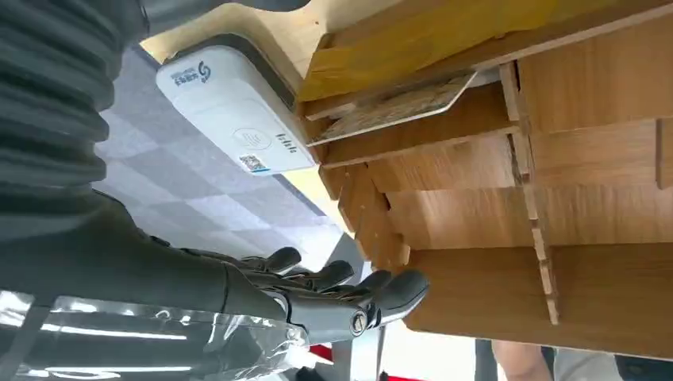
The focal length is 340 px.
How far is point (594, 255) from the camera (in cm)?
20.0
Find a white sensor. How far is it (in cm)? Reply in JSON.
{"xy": [229, 111], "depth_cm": 24.8}
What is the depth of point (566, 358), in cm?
75.3
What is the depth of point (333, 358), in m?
1.251
